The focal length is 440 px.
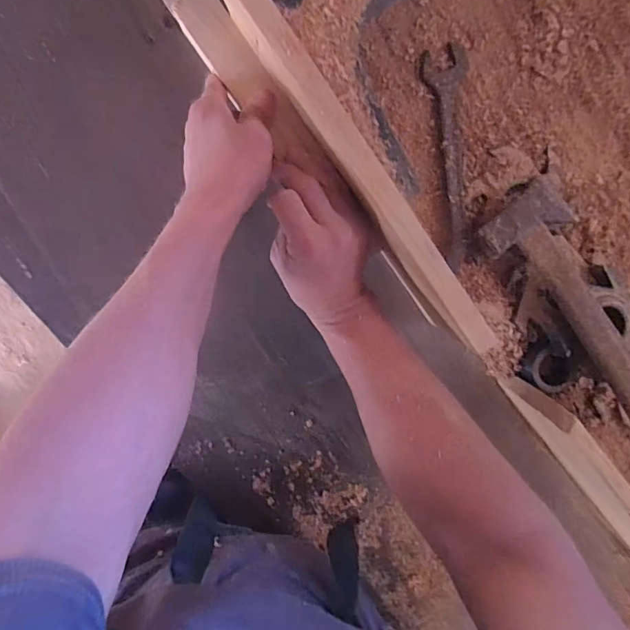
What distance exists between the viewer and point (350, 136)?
322 mm

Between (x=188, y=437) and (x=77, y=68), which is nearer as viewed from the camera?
(x=77, y=68)

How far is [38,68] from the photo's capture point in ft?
1.32

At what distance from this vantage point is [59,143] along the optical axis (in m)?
0.42

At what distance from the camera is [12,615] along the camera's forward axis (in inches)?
7.11

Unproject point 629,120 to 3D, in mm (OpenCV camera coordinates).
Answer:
(319, -198, 444)

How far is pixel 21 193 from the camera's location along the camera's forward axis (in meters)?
0.42

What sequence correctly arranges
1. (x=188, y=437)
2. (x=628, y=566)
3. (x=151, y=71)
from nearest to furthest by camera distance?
(x=151, y=71), (x=188, y=437), (x=628, y=566)

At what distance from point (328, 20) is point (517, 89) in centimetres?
23.3

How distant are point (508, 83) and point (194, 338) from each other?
39.2 cm

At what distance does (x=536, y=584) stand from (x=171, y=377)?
0.849 ft

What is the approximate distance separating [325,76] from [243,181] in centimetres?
9.7

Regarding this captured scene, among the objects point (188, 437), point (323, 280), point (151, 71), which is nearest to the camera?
point (323, 280)

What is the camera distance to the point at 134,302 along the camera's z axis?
0.912 ft

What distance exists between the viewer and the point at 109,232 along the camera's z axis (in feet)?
1.46

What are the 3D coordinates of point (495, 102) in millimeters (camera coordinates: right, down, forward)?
(181, -215, 434)

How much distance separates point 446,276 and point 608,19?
0.32m

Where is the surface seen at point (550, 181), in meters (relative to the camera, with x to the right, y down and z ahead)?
(0.236, -0.136, 0.444)

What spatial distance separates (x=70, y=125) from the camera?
0.42 meters

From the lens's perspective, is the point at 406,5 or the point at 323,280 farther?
the point at 406,5

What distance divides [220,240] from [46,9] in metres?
0.30

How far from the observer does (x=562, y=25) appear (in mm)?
420

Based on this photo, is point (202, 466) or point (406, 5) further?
point (202, 466)
